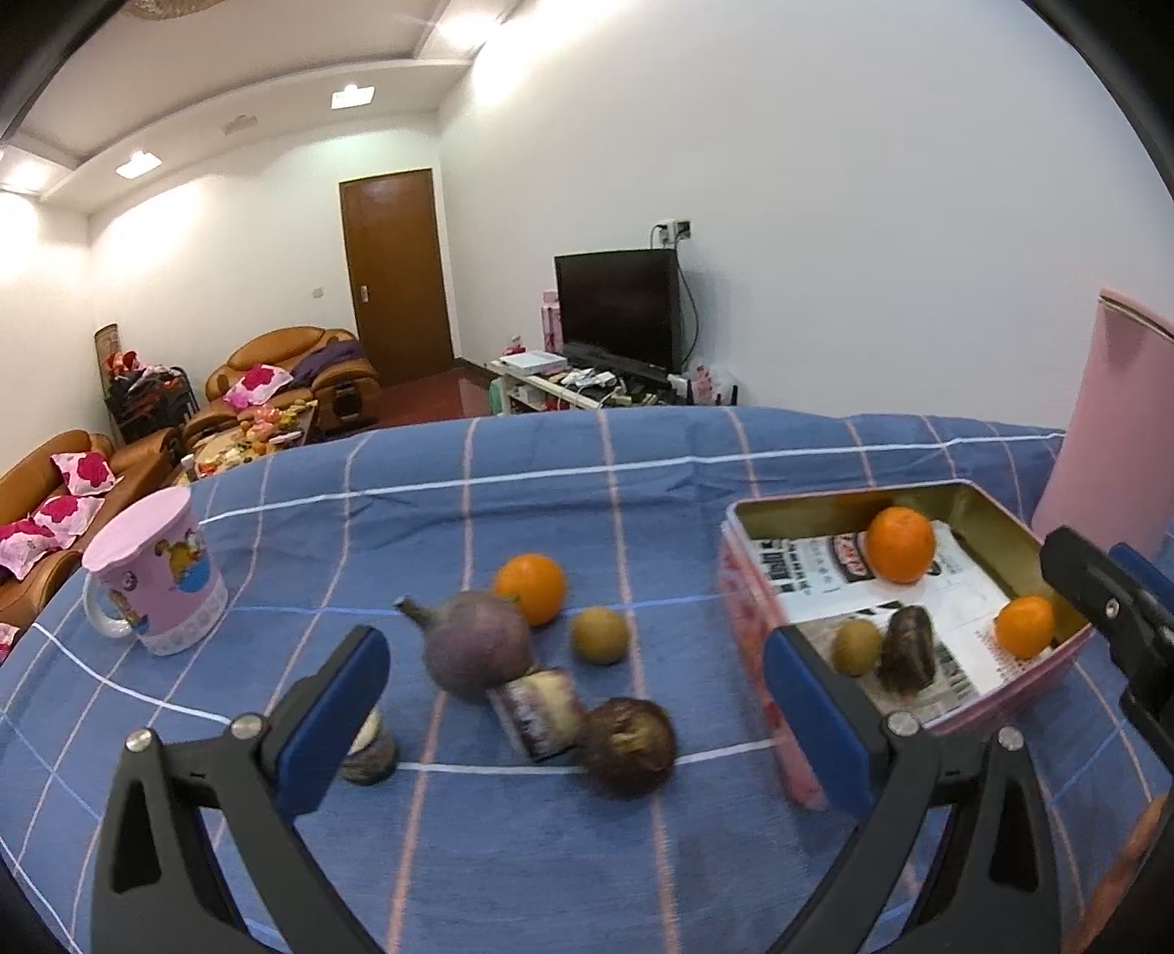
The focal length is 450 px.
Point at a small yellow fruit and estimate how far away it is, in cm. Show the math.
Position in the image: (601, 637)
Edge pixels: (571, 635), (629, 635)
Apparent size = 629 − 571 = 58 px
True size ≈ 2.6 cm
Distance from the camera = focal length × true size / apparent size = 450 × 2.6 / 58 = 20.2 cm
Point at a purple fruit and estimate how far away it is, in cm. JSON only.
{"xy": [478, 647], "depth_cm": 16.5}
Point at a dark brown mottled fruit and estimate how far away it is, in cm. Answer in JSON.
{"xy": [629, 740], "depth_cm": 13.3}
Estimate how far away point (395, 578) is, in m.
0.257
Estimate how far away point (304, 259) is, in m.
3.076
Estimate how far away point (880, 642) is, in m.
0.162
